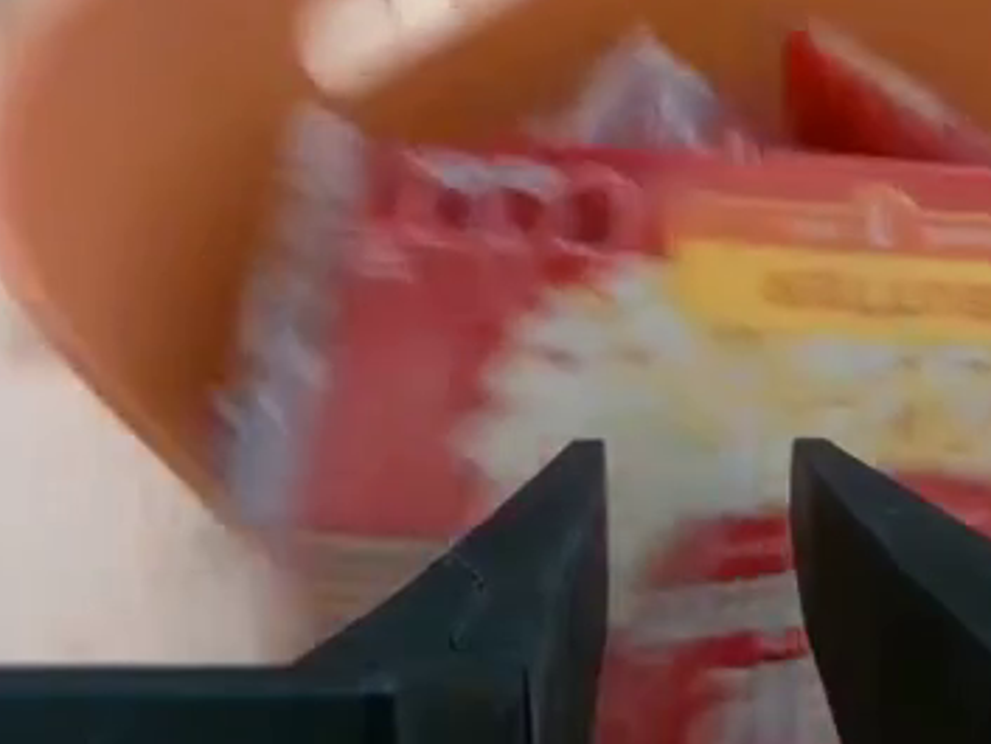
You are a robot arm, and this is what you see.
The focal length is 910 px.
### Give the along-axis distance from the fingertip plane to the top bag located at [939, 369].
2.6cm.

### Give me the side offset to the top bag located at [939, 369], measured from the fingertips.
3.5cm to the right.

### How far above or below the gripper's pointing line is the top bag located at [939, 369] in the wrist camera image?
0.2cm up.

